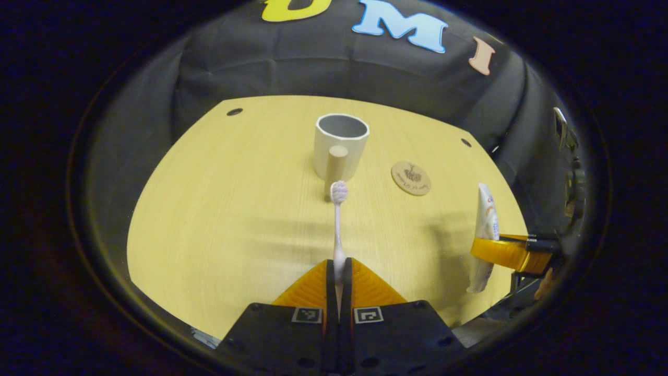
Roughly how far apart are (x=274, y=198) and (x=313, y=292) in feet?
0.663

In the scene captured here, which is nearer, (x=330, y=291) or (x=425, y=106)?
(x=330, y=291)

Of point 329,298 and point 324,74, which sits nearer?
point 329,298

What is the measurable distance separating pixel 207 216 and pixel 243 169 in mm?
123

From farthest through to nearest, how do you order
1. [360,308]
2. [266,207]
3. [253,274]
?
[266,207] → [253,274] → [360,308]

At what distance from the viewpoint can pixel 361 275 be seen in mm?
108

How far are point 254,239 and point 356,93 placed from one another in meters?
0.656

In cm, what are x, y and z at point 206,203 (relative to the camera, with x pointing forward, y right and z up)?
(23.3, -22.6, -2.5)

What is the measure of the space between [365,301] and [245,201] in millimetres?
244

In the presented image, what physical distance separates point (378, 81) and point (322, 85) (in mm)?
218

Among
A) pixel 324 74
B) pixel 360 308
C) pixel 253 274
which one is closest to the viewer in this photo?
pixel 360 308

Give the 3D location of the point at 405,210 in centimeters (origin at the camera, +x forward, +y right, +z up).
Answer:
(27.7, 12.6, -3.9)

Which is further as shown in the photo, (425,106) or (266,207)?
(425,106)

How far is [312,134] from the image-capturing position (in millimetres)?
373

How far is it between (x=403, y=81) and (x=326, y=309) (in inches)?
29.79

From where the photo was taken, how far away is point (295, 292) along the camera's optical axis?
8.4 centimetres

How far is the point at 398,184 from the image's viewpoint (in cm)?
30.6

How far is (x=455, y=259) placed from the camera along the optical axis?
221 millimetres

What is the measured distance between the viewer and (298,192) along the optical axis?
0.892 feet

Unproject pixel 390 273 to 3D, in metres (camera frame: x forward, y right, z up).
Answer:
(0.204, 0.080, -0.134)

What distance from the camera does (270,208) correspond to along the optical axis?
24.6cm

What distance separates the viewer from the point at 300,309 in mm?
62

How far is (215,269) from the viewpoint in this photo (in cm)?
17.0
